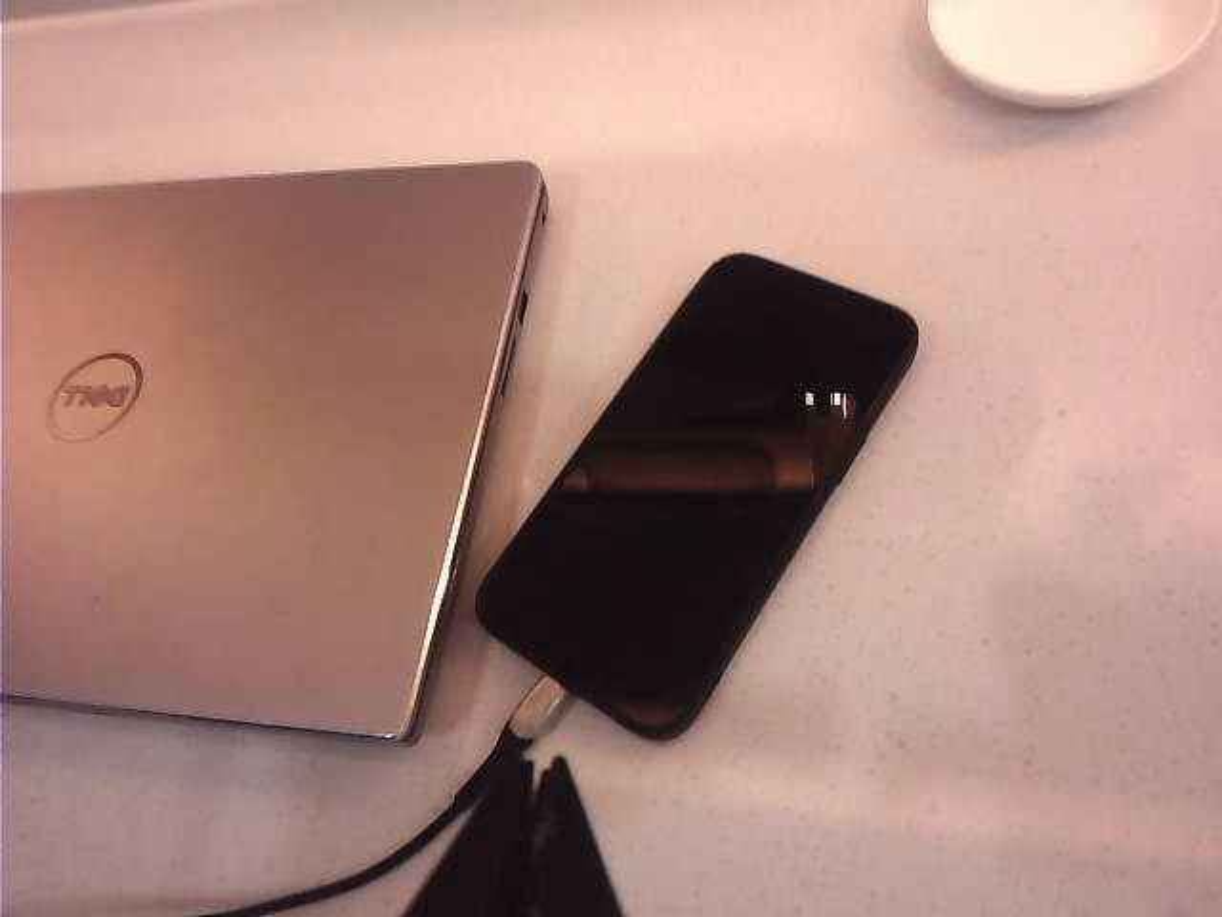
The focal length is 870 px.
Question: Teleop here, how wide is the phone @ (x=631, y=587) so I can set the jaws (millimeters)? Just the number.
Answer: 81

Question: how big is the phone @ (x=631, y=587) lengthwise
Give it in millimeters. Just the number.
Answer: 165

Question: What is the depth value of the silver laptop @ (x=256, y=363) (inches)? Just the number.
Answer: 12.9

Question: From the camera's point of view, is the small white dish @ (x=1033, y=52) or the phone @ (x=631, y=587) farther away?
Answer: small white dish

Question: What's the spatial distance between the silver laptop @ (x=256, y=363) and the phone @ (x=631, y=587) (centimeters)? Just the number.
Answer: 17.0

